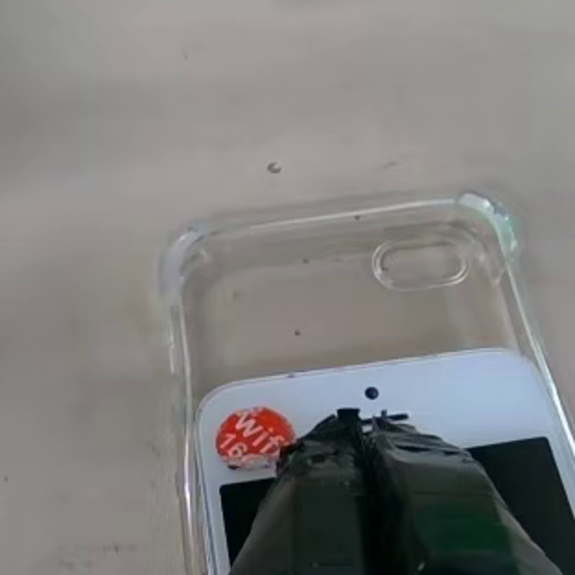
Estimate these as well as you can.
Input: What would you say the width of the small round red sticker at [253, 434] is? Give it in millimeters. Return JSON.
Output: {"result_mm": 11}
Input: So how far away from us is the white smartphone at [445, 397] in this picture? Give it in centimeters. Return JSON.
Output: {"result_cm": 10.7}
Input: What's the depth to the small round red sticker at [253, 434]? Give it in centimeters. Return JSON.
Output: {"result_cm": 10.1}
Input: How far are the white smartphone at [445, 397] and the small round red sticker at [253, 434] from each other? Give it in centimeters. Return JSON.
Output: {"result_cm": 2.9}
